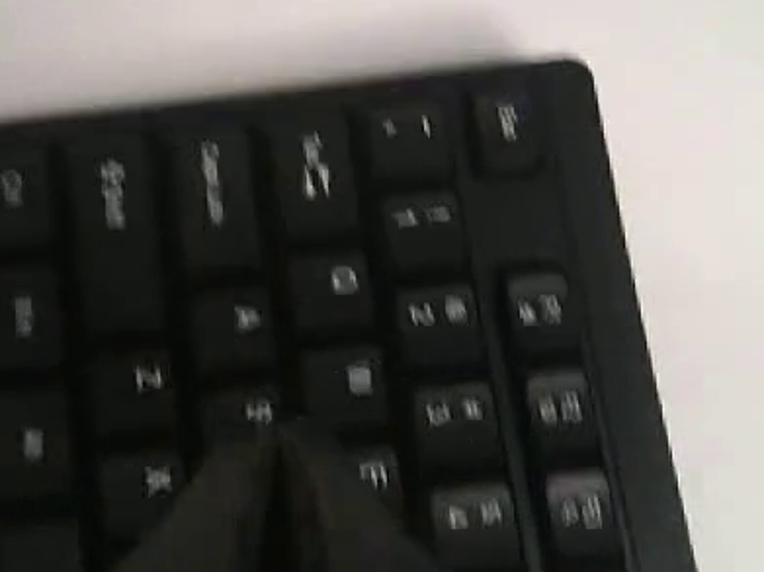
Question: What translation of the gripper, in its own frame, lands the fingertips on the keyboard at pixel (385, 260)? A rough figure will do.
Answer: Right 22 mm, up 13 mm and forward 67 mm.

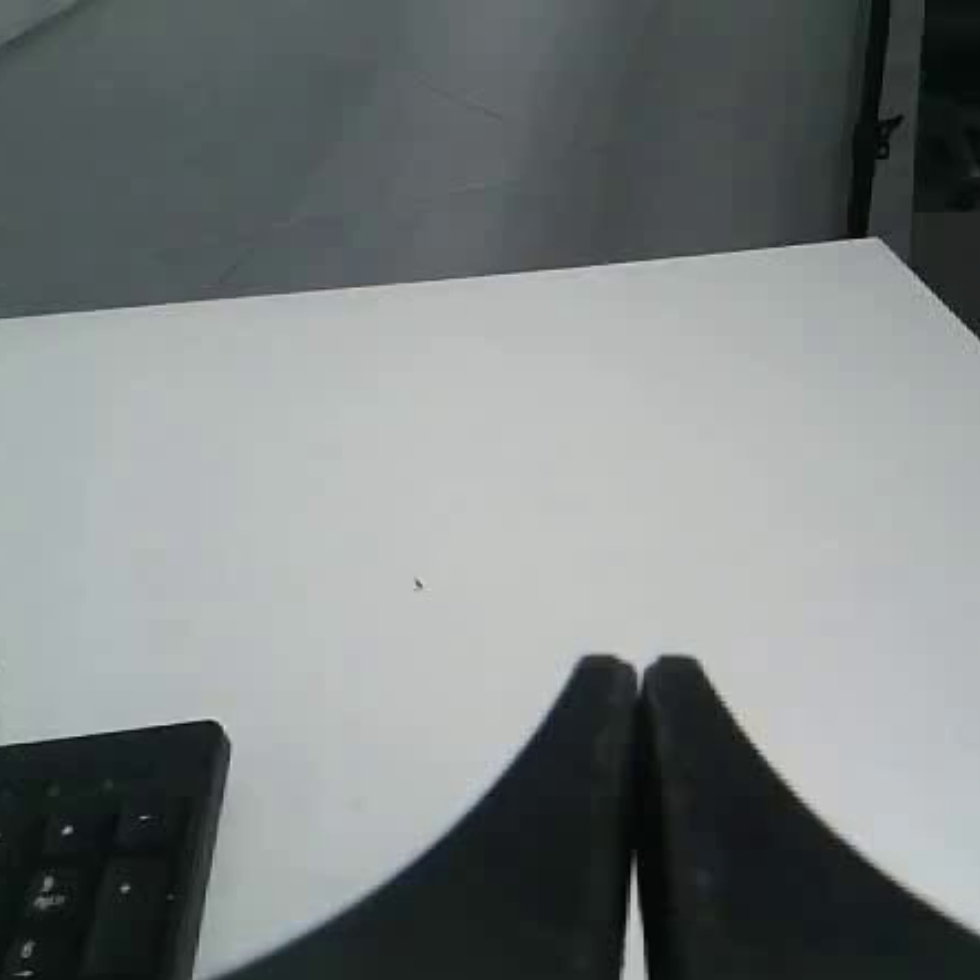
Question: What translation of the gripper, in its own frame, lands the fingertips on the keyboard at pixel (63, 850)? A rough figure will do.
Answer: Left 154 mm, down 125 mm and forward 149 mm.

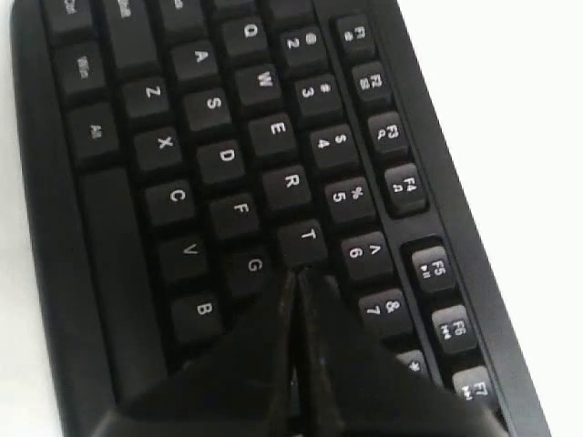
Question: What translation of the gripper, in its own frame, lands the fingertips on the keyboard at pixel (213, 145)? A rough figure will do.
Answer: Left 27 mm, up 38 mm and forward 47 mm.

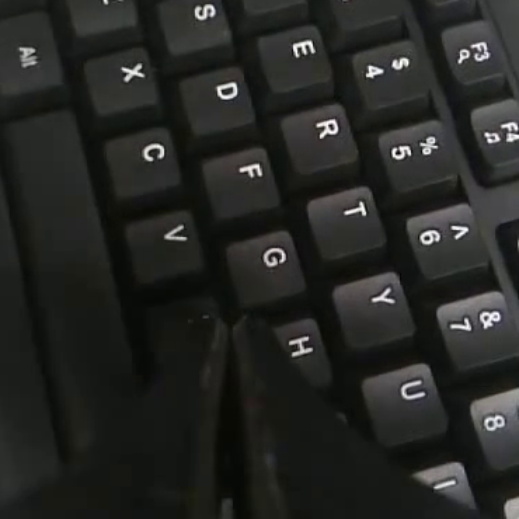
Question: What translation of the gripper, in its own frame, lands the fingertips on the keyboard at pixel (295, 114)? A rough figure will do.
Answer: Right 15 mm, up 41 mm and forward 47 mm.

